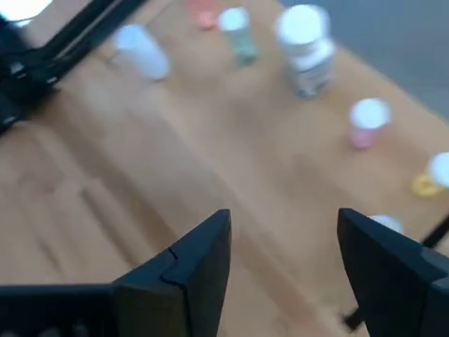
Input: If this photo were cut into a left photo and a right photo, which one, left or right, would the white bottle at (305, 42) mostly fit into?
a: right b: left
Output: a
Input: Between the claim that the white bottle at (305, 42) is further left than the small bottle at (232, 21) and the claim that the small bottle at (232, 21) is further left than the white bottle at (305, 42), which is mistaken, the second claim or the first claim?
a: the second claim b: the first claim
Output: b
